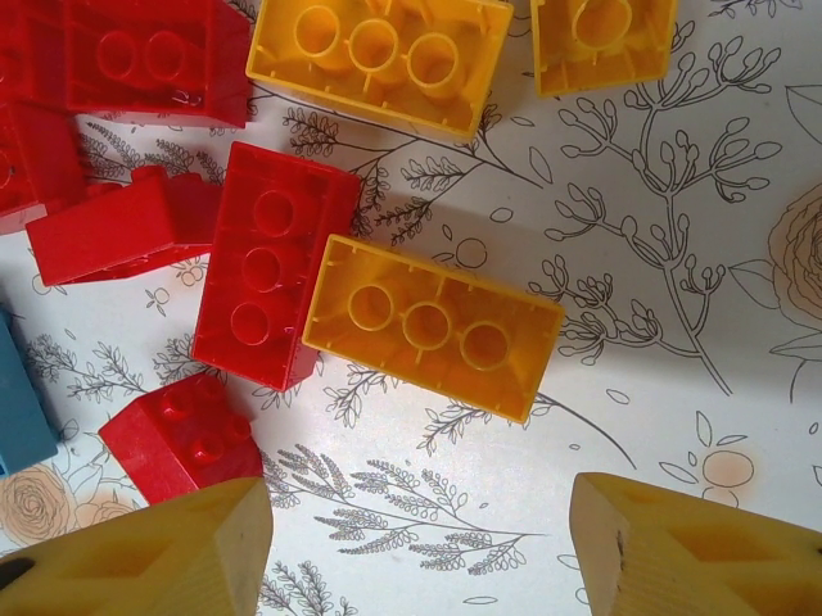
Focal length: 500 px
### where's the red bricks relative to the fingertips? xyz in mm, axes x forward, y right, z down
(58, -119, -78)

